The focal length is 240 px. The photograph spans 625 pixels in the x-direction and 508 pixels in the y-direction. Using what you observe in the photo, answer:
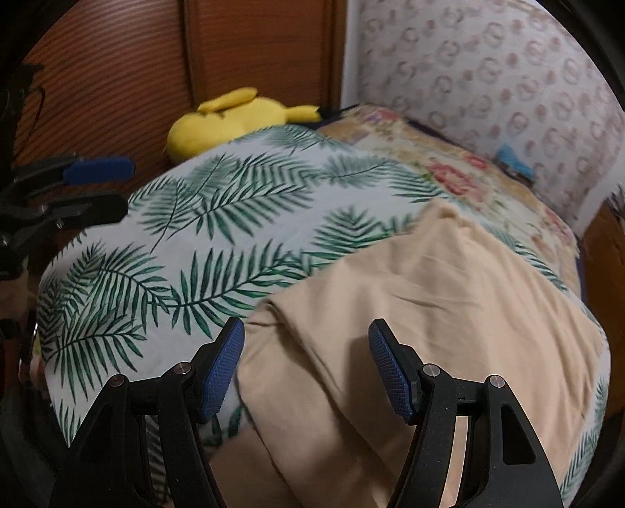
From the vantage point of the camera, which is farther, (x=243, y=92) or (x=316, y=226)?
(x=243, y=92)

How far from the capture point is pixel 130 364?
12.8 cm

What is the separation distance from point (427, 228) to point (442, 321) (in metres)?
0.08

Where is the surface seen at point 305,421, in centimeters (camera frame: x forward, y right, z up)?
(11.2, 0.0, -9.0)

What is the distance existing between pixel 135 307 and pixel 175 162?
0.60 meters

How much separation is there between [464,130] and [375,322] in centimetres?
197.7

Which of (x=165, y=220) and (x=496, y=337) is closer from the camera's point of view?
(x=496, y=337)

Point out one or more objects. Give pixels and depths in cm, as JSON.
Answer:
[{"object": "floral blanket", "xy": [449, 172], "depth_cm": 82.6}]

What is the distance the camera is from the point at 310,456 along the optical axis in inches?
3.75

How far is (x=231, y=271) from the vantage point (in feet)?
0.60

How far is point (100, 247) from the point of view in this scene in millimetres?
199

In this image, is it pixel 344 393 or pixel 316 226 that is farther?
pixel 316 226

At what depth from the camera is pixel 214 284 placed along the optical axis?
0.17 metres

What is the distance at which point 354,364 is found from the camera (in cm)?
12.7

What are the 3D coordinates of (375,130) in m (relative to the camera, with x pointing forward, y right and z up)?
(1.000, 0.335, 0.613)

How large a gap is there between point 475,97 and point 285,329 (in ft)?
6.50

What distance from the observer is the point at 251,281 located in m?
0.18

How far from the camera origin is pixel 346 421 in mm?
110
